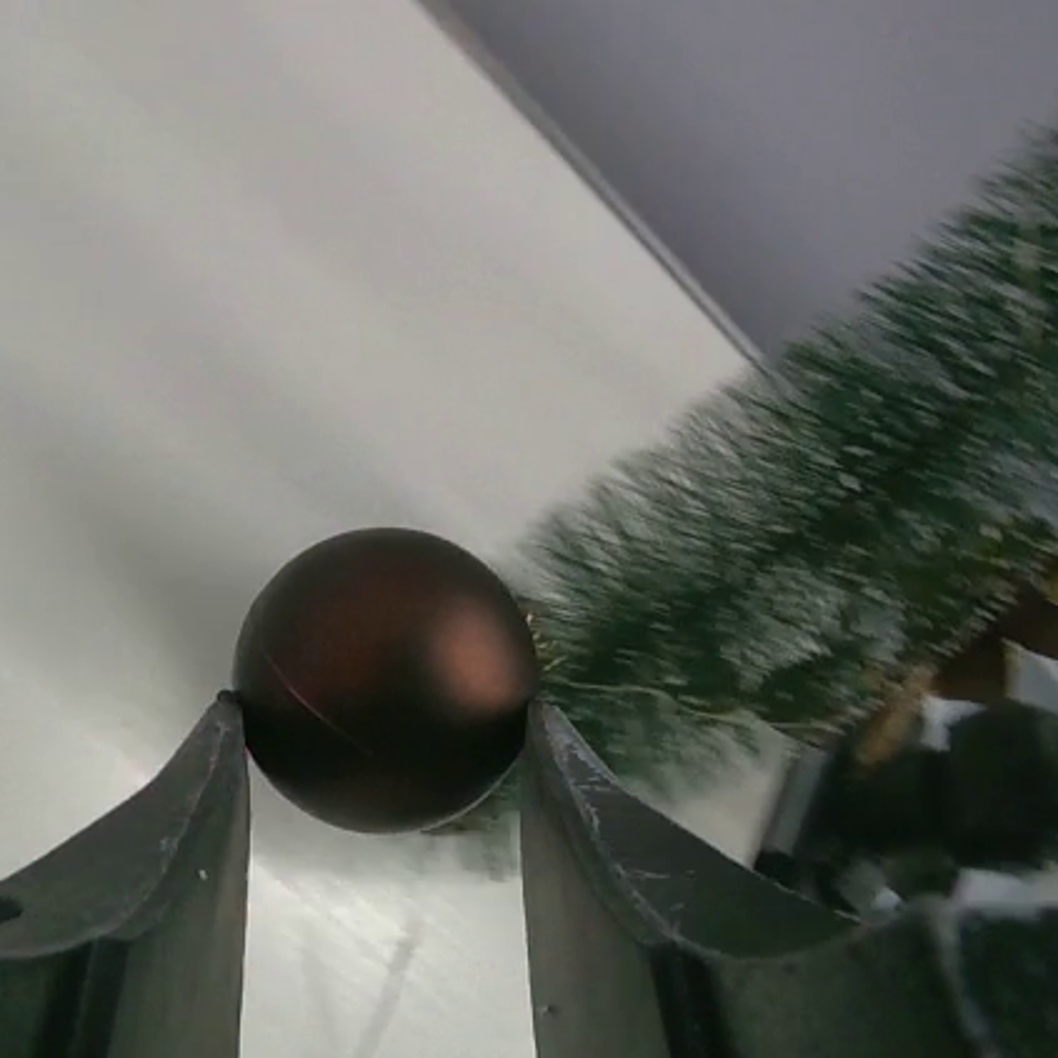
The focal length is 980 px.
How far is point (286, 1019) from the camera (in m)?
0.415
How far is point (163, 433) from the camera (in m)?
0.457
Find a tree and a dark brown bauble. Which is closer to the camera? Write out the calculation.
Tree: pixel (876, 526), depth: about 26.8 cm
Dark brown bauble: pixel (381, 679), depth: about 13.4 cm
Compare the depths: 13.4 < 26.8
Answer: dark brown bauble
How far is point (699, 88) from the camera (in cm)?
66.2
